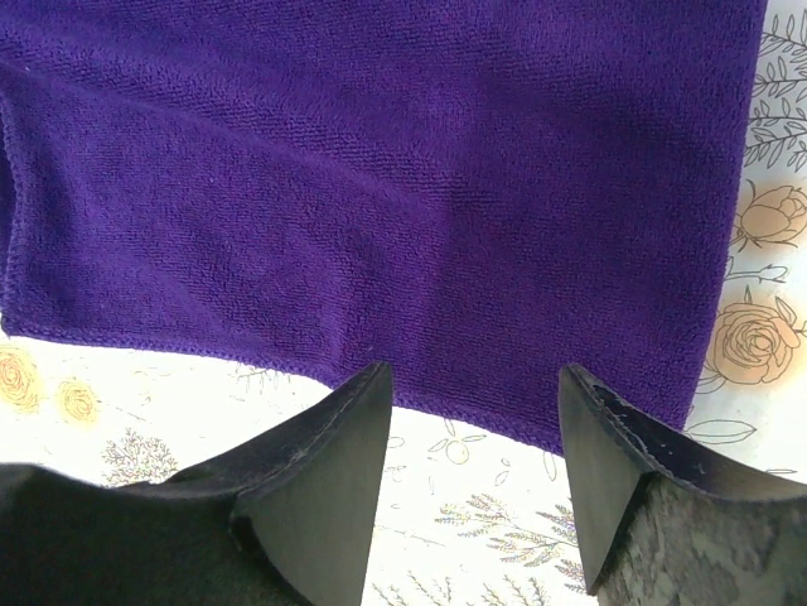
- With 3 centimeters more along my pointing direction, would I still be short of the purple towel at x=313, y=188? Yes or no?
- yes
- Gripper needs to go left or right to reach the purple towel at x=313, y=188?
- left
